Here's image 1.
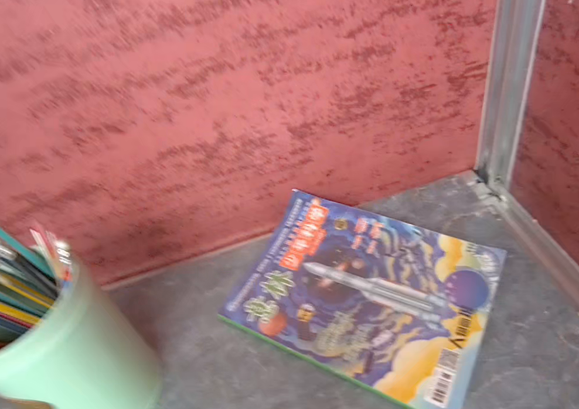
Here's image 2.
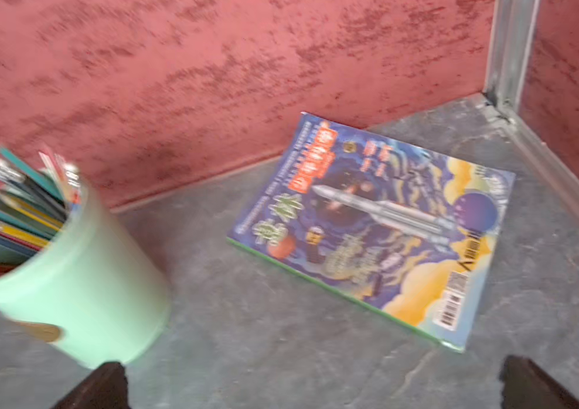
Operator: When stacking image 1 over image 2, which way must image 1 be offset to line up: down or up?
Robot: up
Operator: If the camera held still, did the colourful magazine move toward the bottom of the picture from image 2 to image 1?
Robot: yes
